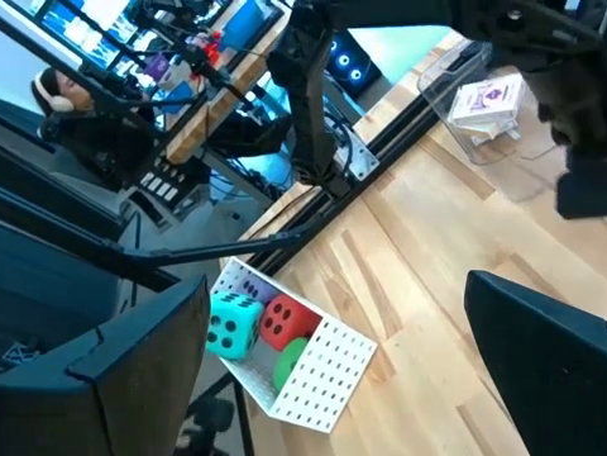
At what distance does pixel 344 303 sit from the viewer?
2.217ft

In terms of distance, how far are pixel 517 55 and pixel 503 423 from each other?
14.56 inches

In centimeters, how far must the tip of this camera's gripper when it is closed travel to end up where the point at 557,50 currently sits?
28.8

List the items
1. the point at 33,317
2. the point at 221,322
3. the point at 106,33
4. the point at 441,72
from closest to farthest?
the point at 221,322 → the point at 441,72 → the point at 106,33 → the point at 33,317

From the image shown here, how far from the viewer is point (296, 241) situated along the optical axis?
0.807m

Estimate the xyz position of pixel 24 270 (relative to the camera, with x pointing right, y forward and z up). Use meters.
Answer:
(-2.025, 2.972, -0.308)

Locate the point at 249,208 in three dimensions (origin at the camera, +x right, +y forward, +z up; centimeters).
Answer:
(-33.3, 255.4, 12.1)

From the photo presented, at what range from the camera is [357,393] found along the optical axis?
0.578 metres

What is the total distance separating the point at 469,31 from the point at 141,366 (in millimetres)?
324

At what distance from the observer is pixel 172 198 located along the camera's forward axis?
194.4cm

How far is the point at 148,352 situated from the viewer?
0.238 ft

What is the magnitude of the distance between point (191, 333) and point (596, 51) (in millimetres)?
344

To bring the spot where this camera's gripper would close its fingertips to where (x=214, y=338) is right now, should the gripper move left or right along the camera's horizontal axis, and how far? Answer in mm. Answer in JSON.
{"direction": "left", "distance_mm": 145}

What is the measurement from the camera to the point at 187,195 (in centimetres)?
202.7

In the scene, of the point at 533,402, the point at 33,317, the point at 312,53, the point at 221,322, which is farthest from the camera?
the point at 33,317

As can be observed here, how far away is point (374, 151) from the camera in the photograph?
2.594ft

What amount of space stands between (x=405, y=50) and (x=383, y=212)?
6.691 feet

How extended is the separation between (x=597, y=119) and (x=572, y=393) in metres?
0.360

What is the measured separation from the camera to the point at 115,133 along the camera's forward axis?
5.979ft

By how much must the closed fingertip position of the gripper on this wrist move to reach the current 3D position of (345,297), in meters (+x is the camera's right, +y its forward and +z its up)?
(0.059, 0.573, -0.096)

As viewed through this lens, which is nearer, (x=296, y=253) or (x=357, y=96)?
(x=296, y=253)

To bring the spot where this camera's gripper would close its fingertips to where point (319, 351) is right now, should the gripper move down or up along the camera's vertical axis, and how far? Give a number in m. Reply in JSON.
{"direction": "down", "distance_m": 0.138}

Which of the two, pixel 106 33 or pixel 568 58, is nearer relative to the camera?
pixel 568 58

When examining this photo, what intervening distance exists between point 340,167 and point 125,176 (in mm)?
1405

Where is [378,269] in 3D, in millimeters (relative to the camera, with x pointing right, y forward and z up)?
(121, 662, -66)

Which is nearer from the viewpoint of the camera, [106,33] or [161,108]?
[161,108]

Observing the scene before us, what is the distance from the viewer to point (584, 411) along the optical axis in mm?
68
